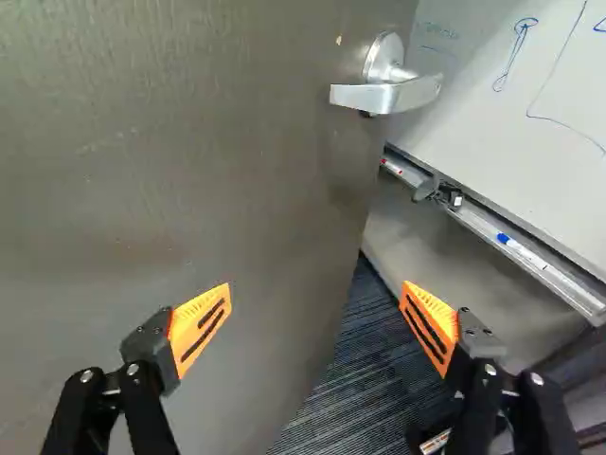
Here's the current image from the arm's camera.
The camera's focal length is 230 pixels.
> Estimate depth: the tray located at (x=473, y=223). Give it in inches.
Around 25.6 in.
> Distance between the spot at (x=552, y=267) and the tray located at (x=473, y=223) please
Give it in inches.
Around 7.9 in.
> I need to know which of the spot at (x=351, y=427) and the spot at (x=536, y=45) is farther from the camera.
The spot at (x=351, y=427).
